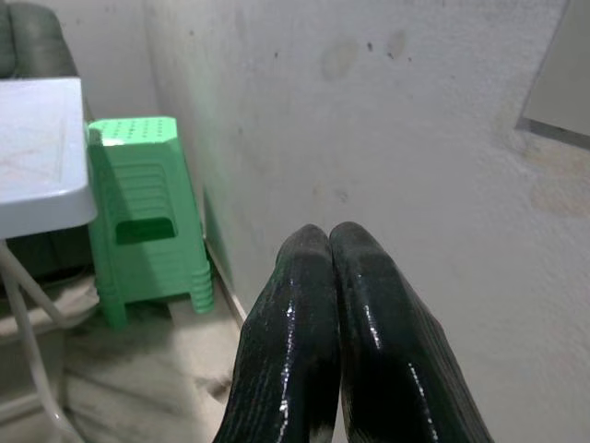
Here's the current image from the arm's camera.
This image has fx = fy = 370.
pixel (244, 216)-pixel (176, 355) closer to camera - pixel (244, 216)
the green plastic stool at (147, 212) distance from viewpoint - 39.9 inches
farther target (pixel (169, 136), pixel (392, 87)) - pixel (169, 136)
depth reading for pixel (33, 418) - 35.2 inches
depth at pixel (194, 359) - 41.1 inches
